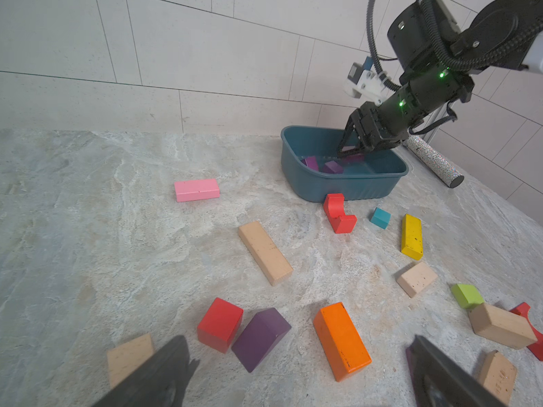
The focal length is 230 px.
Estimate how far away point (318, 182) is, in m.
0.38
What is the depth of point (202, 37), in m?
0.41
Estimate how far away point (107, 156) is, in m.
0.37
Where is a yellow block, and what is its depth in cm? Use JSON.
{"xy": [410, 234], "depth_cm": 38.1}
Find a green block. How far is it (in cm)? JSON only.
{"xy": [465, 292], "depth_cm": 32.0}
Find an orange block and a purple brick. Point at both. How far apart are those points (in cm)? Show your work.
Orange block: at (344, 349), depth ~ 21.7 cm
Purple brick: at (267, 327), depth ~ 21.3 cm
Difference across the image ~ 7.6 cm
Depth difference = 21.7 - 21.3 = 0.4 cm
Total distance = sqrt(difference across the image**2 + depth difference**2) = sqrt(7.6**2 + 0.4**2) = 7.6 cm
